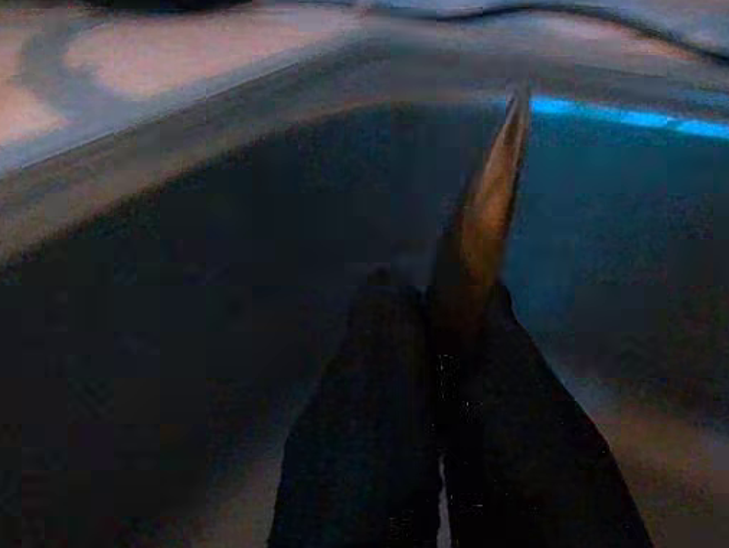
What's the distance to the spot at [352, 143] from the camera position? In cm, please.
25.5 centimetres
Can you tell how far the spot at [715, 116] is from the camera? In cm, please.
22.6 centimetres
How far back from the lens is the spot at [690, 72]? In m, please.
0.256 metres
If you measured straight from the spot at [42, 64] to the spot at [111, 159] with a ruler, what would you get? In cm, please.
13.4 centimetres
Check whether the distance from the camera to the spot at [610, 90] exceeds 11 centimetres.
yes
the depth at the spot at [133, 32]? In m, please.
0.342 metres
